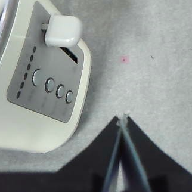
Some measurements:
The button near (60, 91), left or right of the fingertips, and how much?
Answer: That's 6.4 centimeters to the left.
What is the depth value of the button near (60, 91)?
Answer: Approximately 26.1 centimeters.
